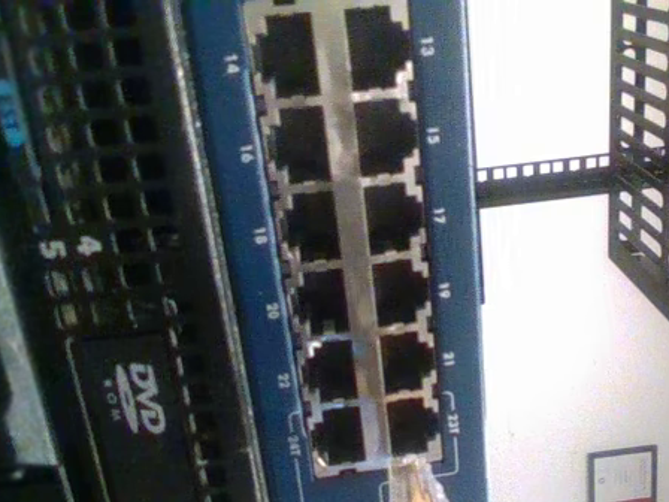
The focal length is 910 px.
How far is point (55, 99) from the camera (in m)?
0.13
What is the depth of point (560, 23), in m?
2.58
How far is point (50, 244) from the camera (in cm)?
13.7
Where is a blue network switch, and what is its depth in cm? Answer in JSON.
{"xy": [303, 148], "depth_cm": 15.0}
